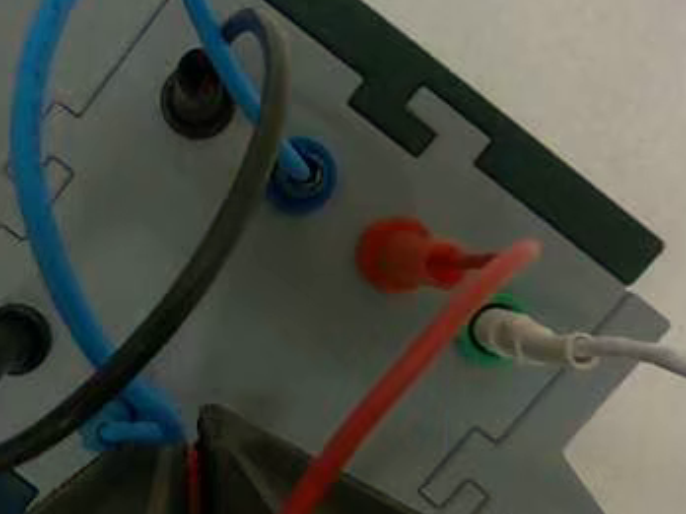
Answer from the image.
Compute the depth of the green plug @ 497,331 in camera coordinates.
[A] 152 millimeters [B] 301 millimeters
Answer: [A] 152 millimeters
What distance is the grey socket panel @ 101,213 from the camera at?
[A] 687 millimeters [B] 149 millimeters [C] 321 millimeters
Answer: [B] 149 millimeters
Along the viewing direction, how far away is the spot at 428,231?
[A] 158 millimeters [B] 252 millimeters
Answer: [A] 158 millimeters
